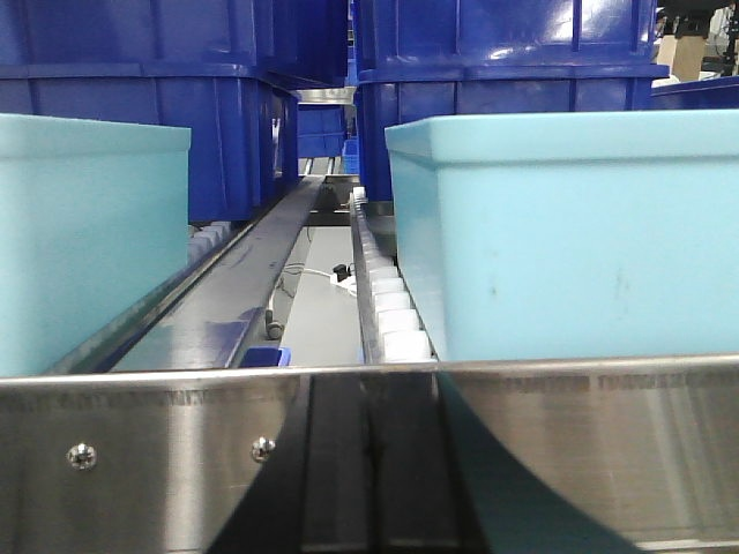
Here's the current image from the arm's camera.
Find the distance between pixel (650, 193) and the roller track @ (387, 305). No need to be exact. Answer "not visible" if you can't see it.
approx. 0.18 metres
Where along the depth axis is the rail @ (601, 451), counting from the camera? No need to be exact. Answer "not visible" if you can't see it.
approx. 0.22 metres
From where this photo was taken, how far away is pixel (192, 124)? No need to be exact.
approx. 0.60 metres
